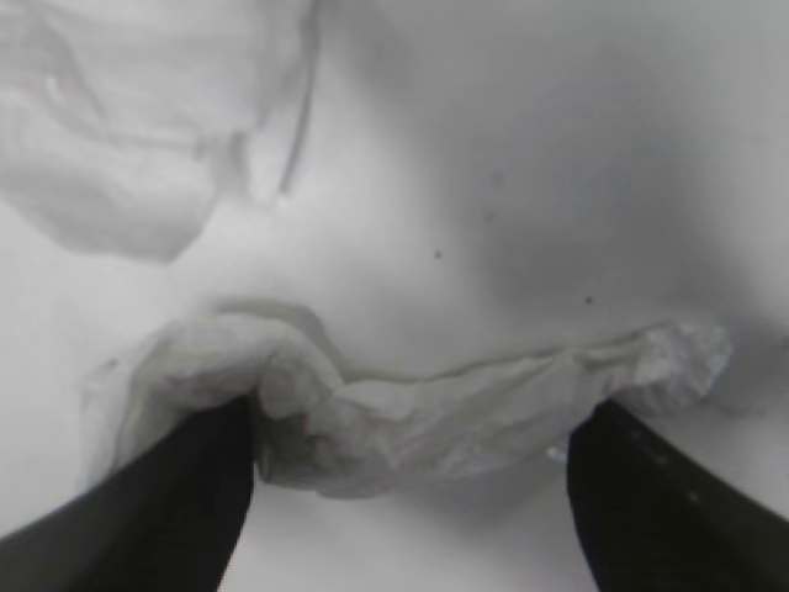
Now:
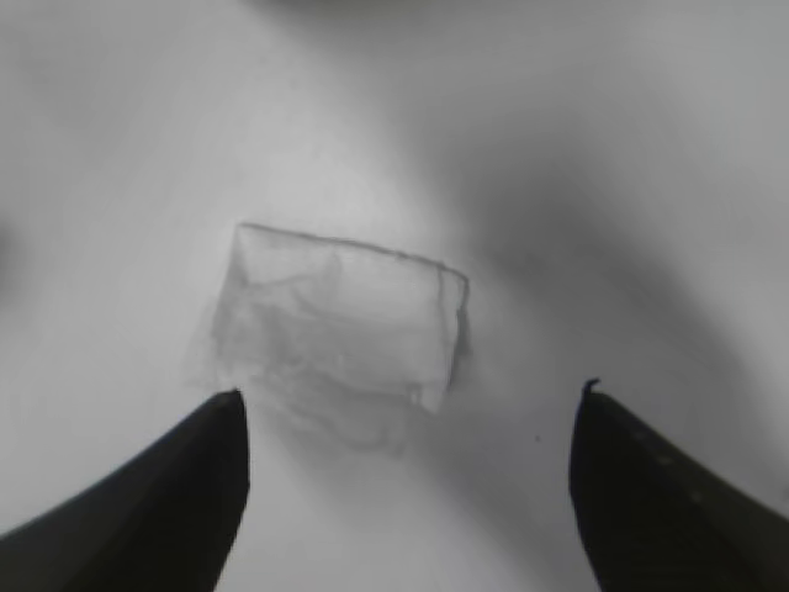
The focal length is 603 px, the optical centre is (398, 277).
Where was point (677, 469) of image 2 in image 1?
on the gripper
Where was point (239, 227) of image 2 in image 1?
out of view
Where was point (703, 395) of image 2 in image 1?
[713, 189]
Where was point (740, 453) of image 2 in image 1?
[749, 282]
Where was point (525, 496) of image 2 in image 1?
[419, 337]
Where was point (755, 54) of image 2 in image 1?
out of view
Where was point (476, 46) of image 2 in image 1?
out of view
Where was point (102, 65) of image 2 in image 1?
out of view
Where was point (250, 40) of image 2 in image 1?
out of view
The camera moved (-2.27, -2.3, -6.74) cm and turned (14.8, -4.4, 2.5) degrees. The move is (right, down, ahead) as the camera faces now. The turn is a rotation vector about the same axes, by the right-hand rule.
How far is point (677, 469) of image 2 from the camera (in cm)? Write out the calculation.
Same point in image 1: it moves with the camera, so can't triangulate
Estimated depth ≈ 8.8 cm
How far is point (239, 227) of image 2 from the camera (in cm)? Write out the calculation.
Same point in image 1: out of view, so can't triangulate
Estimated depth ≈ 16.6 cm
